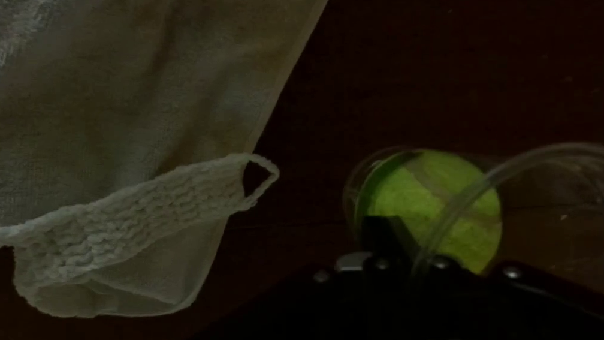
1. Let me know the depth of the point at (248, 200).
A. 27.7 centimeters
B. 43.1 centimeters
A
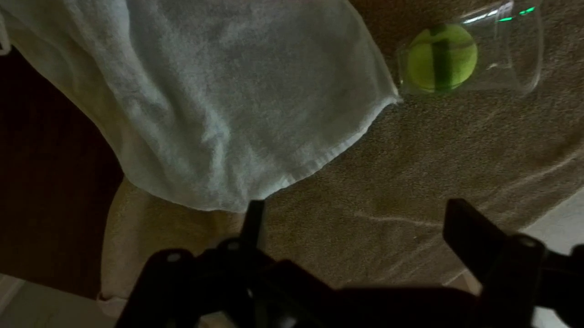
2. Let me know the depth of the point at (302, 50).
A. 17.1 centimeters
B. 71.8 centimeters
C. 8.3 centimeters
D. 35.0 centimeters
D
